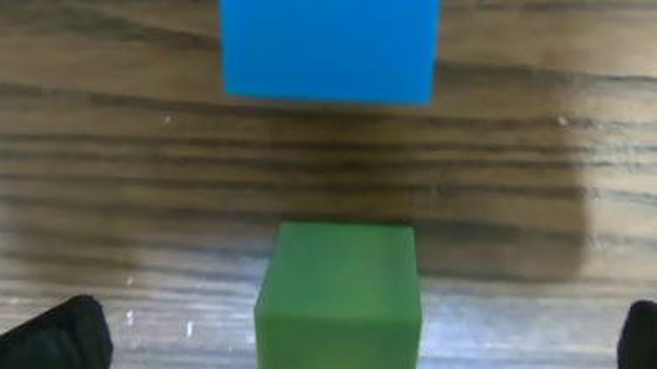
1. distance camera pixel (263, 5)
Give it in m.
0.071 m, roughly.
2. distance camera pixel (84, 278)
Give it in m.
0.118 m, roughly.
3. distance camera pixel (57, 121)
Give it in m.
0.102 m, roughly.
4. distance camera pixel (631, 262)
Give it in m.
0.106 m, roughly.
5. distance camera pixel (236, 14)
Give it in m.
0.070 m, roughly.
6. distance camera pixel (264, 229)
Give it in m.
0.109 m, roughly.
